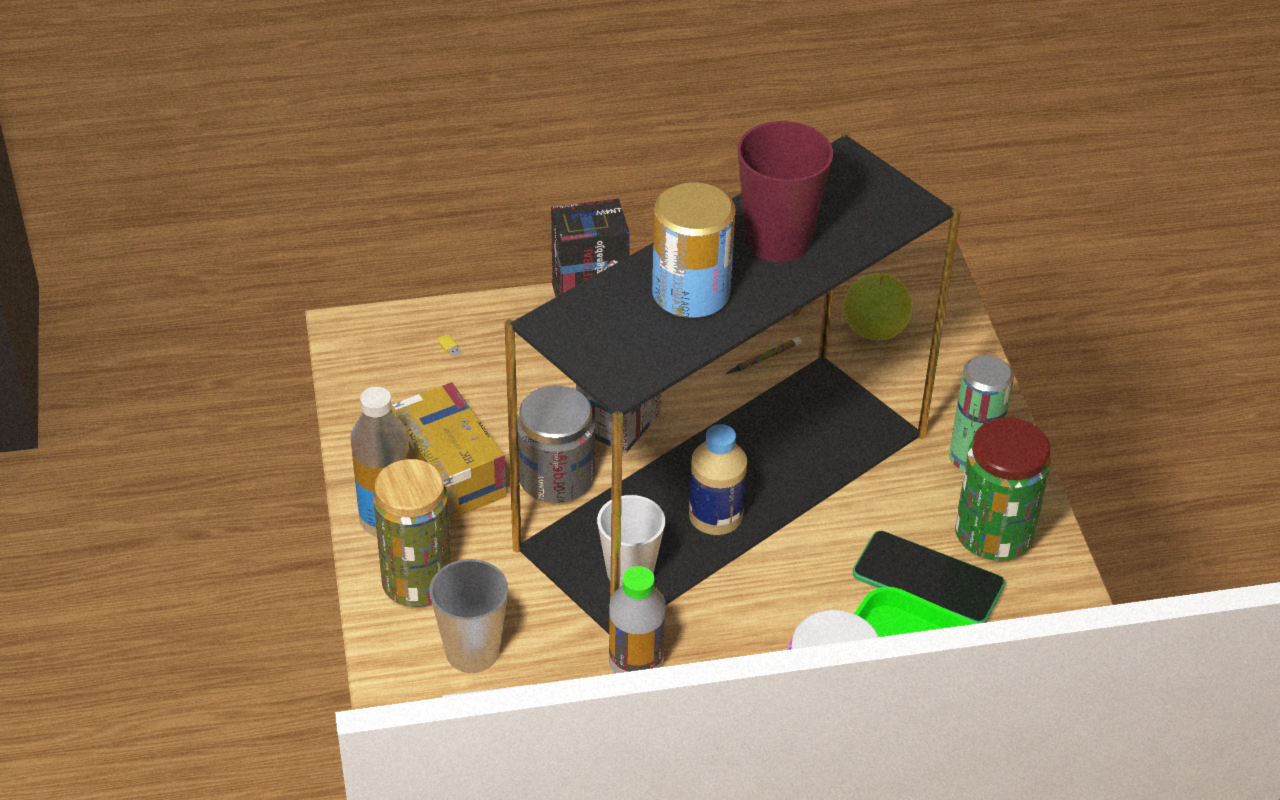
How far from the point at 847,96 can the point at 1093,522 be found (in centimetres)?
114.7

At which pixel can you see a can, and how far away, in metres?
[979,402], 2.307 metres

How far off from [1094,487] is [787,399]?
1295mm

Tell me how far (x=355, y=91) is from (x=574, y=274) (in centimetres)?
192.5

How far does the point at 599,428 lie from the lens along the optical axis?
7.865ft

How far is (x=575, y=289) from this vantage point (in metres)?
2.107

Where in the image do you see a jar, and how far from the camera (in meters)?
(556, 444), 2.282 meters

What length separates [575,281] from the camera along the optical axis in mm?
2508

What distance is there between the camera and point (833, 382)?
2475 mm

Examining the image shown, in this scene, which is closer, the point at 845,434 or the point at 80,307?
the point at 845,434

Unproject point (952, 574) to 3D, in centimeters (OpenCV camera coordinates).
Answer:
(32.1, 17.9, 227.8)

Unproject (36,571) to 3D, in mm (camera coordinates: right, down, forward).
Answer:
(-937, 266, 3444)

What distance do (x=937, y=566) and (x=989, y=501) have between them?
9.5 centimetres

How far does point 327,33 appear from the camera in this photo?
174.71 inches

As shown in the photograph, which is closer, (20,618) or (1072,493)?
(20,618)

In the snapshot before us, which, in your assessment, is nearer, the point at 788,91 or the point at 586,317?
the point at 586,317

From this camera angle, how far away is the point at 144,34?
4.425 meters

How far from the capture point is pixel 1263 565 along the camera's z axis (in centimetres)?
349.5

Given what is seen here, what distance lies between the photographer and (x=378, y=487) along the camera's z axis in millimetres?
2155
